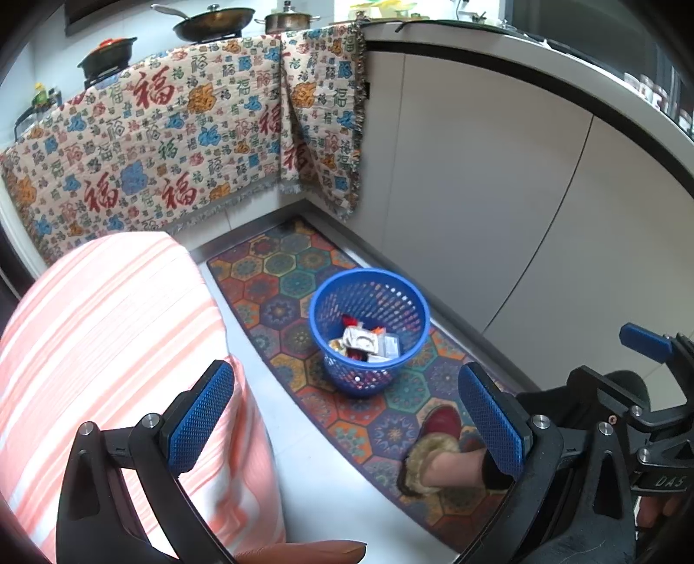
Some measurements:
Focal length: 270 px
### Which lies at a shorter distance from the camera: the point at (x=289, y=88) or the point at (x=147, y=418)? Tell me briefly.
The point at (x=147, y=418), by the look of it.

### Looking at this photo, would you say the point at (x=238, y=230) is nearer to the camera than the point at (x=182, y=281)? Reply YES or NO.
NO

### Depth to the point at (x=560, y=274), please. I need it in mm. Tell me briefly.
Somewhere near 356 mm.

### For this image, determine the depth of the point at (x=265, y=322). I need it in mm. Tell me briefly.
Roughly 777 mm from the viewpoint.

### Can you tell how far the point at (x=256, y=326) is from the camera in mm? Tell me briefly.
771 mm or so.

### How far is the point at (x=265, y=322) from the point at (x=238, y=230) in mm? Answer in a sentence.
It comes to 397 mm.

